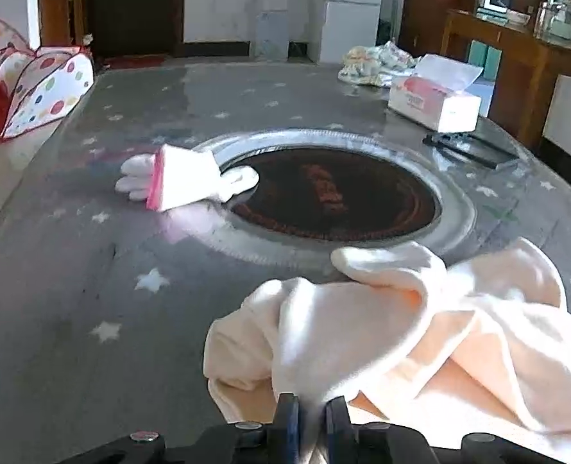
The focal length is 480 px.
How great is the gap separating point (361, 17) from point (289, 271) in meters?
3.95

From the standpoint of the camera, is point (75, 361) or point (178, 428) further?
point (75, 361)

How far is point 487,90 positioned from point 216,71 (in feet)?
11.85

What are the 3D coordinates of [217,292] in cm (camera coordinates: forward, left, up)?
(33.7, 4.9, -4.3)

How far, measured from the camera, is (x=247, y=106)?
2.356ft

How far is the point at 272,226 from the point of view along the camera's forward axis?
41.9 centimetres

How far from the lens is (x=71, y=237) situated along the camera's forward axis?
0.39 metres

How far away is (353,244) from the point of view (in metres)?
0.41

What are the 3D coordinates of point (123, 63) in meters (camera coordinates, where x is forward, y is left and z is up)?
(3.900, 1.442, 1.522)

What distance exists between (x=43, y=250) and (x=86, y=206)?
0.08 m

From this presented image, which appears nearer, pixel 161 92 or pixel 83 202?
pixel 83 202

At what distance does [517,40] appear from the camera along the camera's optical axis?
5.317 feet

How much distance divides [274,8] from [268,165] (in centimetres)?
392.8

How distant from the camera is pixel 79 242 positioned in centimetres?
38.5

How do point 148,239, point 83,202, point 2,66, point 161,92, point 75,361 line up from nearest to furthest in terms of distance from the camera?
point 75,361
point 148,239
point 83,202
point 161,92
point 2,66

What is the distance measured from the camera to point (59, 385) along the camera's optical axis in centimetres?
25.3

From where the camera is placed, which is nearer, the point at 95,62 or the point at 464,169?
the point at 464,169

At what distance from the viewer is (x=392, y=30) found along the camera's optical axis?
13.353ft

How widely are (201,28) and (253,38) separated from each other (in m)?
0.48

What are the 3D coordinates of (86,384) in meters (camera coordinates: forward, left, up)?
(0.255, 0.120, -0.087)

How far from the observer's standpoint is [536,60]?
1542mm

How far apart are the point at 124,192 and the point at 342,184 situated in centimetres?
22.8

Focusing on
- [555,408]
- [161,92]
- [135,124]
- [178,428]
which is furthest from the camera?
[161,92]
